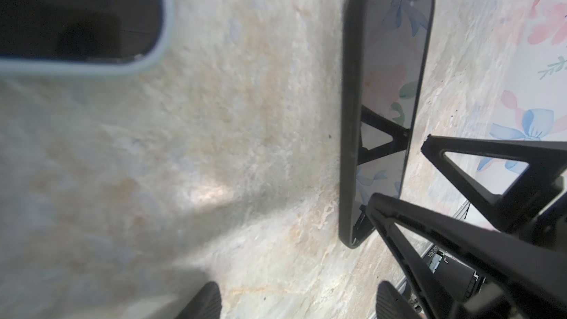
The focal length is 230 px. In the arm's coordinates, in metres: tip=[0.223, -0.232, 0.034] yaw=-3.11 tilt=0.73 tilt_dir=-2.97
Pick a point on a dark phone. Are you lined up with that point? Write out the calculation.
Dark phone: pixel (385, 92)
Where the gripper would land if lowered vertically: (259, 257)
Error right in the image: about 0.084 m
Error up in the image: about 0.066 m
Image right, in the arm's axes = (cos(yaw), sin(yaw)) = (cos(-3.11), sin(-3.11)) = (-1.000, -0.032)
Image up, in the arm's axes = (-sin(yaw), cos(yaw)) = (0.032, -1.000)
Move = error right * image right + error up * image up = 0.084 * (-1.000, -0.032) + 0.066 * (0.032, -1.000) = (-0.082, -0.069) m
Target = tip + move = (0.223, -0.232) + (-0.082, -0.069) = (0.141, -0.301) m
Distance to move = sqrt((-0.082)^2 + (-0.069)^2) = 0.107 m
Lined up (within 0.02 m)? 0.107 >= 0.02, so no
